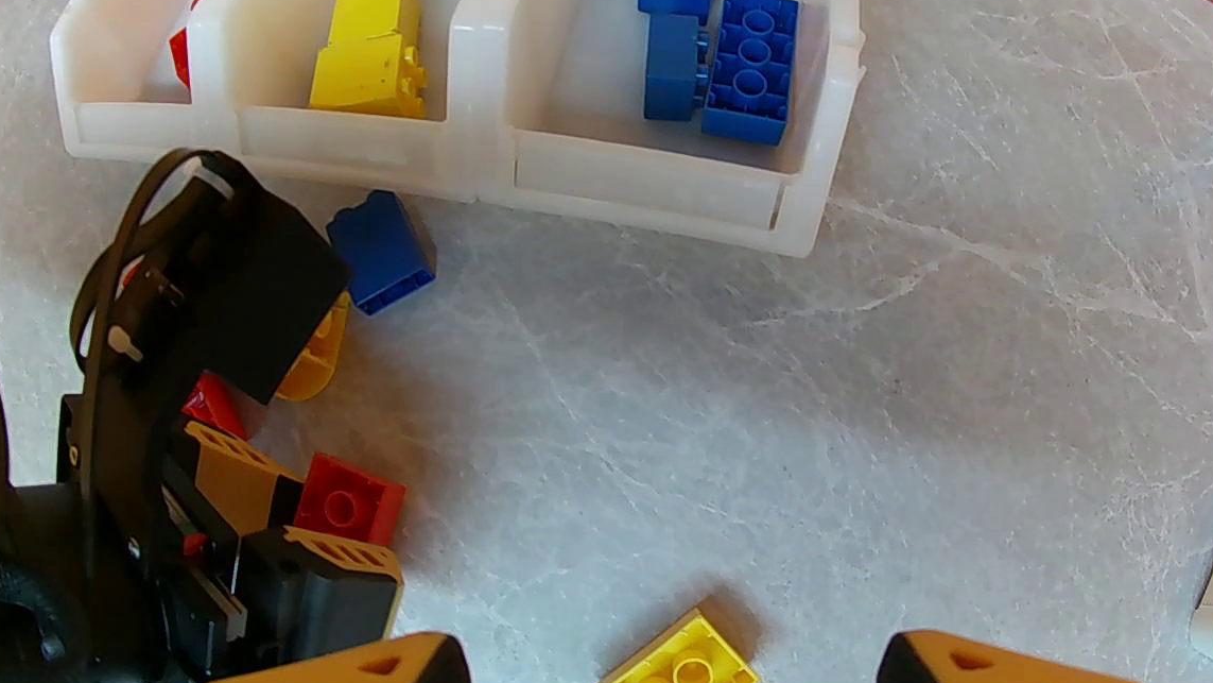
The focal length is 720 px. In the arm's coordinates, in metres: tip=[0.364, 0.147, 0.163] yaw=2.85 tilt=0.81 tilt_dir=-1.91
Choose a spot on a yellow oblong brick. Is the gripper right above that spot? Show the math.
Yellow oblong brick: at (677, 679)
Where the gripper would land: (640, 580)
Offset right in the picture ≈ 0.011 m
Offset up in the picture ≈ -0.033 m
Picture right, in the arm's axes = (cos(yaw), sin(yaw)) = (cos(2.85), sin(2.85)) = (-0.958, 0.287)
Picture up, in the arm's axes = (-sin(yaw), cos(yaw)) = (-0.287, -0.958)
Move = offset right × picture right + offset up × picture up = 0.011 × (-0.958, 0.287) + (-0.033) × (-0.287, -0.958) = (-0.001, 0.035) m
Target = tip + move = (0.364, 0.147) + (-0.001, 0.035) = (0.363, 0.182) m
Distance to move = √((-0.001)² + 0.035²) = 0.035 m
Lined up (within 0.02 m)? 0.035 ≥ 0.02, so no
